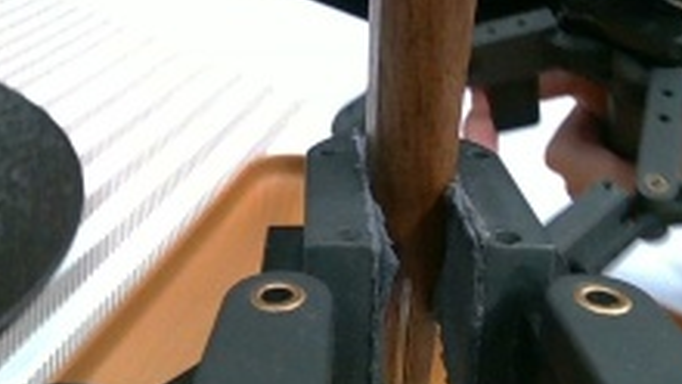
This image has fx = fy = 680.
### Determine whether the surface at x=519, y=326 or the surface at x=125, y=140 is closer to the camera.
surface at x=519, y=326

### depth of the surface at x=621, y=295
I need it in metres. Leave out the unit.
0.071

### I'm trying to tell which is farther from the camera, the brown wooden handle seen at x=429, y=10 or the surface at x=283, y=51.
surface at x=283, y=51

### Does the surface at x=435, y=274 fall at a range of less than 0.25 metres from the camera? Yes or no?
yes

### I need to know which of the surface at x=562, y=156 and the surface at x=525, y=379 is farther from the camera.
surface at x=562, y=156

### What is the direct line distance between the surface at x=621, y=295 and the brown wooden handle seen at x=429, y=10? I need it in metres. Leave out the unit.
0.038

